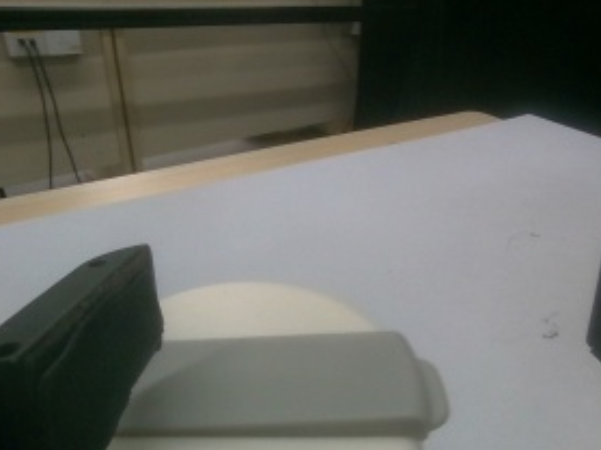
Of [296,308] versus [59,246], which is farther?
[59,246]

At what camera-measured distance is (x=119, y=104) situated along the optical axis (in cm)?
144.9

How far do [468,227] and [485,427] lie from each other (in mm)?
209

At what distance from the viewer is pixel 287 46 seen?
169.1cm

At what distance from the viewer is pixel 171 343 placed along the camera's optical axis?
113 millimetres

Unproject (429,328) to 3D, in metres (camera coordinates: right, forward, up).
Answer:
(0.082, 0.290, -0.065)

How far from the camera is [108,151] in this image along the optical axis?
4.921 ft

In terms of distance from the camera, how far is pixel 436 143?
1.919 ft

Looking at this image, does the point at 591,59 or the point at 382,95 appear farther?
the point at 382,95

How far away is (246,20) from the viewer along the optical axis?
45.69 inches

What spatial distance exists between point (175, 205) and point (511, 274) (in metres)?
0.284

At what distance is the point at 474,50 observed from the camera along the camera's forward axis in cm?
128.7

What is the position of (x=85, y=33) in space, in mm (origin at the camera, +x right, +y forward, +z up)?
(-585, 1311, 522)

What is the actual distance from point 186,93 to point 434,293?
55.32 inches

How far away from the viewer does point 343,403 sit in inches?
3.80

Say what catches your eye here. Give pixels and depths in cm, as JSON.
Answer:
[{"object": "cream lid", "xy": [274, 311], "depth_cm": 12.6}]

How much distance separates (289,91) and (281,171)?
1.367 m

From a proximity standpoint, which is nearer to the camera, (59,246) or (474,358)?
(474,358)
